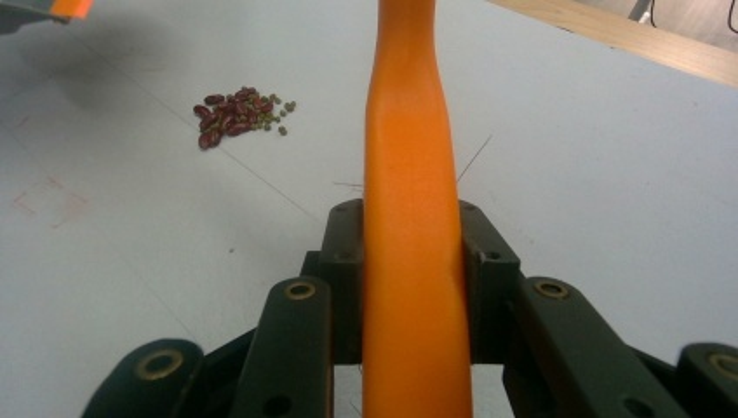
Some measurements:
**Tell me the distance between the camera and the spot at (37, 361). Report lengths in inches.**
7.4 in

**What's the additional depth of the spot at (627, 32) compared with the spot at (587, 220)? Report lengths in inches.**
6.4 in

**Depth to the spot at (397, 387), please. Report lengths in inches.**
2.8 in

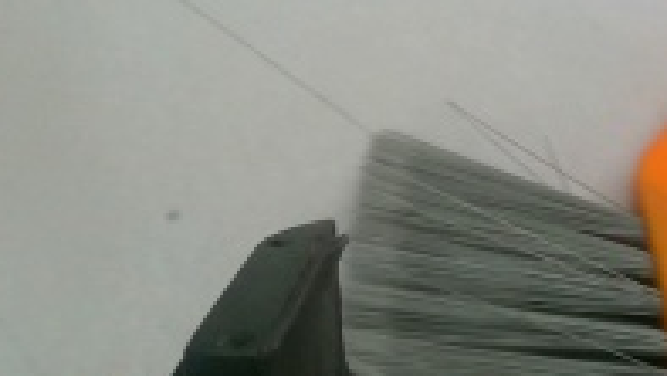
**Tell me the distance between the camera and the spot at (529, 353). Report lengths in inches.**
5.7 in

**Depth to the spot at (641, 320), please. Report lengths in inches.**
5.6 in

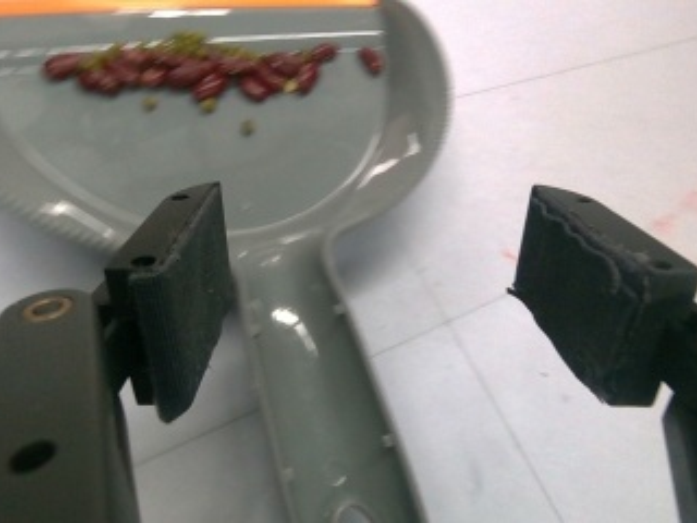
**Tell me the distance between the camera and the spot at (20, 142). Report lengths in inches.**
6.5 in

**Depth to the spot at (491, 240), please. Report lengths in inches.**
7.3 in

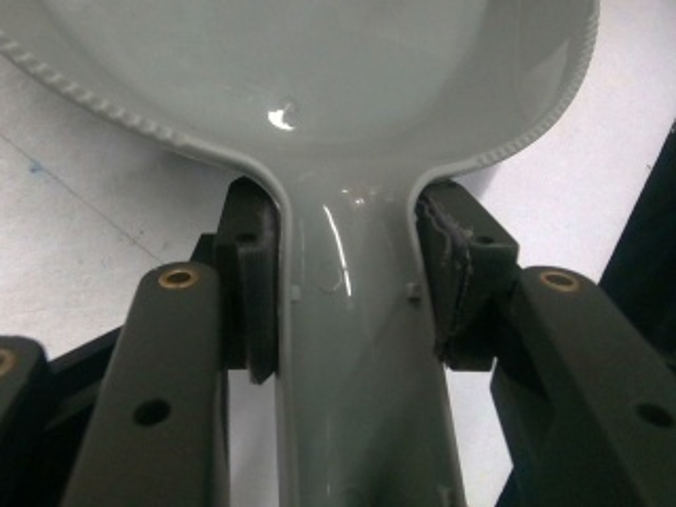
**Tell me the distance between the camera and the spot at (537, 62). Report lengths in inches.**
5.3 in

**Depth to the spot at (581, 233), please. Report lengths in inches.**
6.7 in

